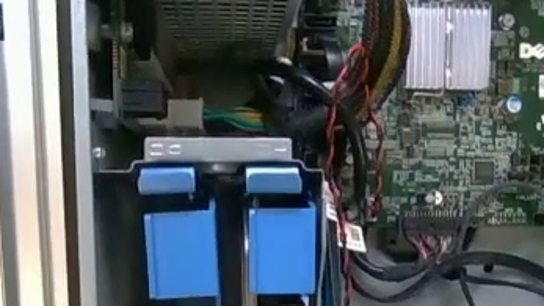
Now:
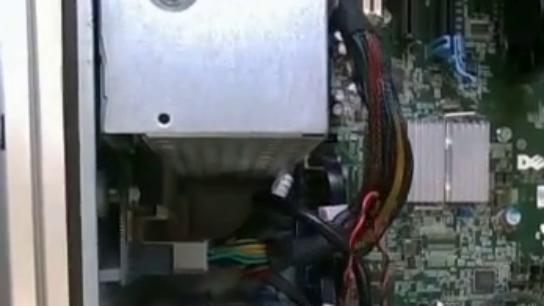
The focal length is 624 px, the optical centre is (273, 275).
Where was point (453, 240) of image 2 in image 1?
[453, 130]
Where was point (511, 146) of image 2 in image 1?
[514, 34]
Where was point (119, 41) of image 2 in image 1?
out of view
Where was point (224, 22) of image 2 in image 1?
out of view
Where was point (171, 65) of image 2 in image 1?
out of view
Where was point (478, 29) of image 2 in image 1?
out of view
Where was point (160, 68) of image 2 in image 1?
out of view
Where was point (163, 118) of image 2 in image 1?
out of view
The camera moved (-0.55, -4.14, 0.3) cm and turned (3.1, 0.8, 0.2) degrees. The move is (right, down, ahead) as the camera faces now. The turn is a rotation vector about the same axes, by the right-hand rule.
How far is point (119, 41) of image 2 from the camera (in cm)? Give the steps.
Match in image 1: out of view, so can't triangulate
Estimated depth: about 16.7 cm
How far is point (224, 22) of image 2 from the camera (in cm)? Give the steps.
Match in image 1: out of view, so can't triangulate
Estimated depth: about 17.0 cm
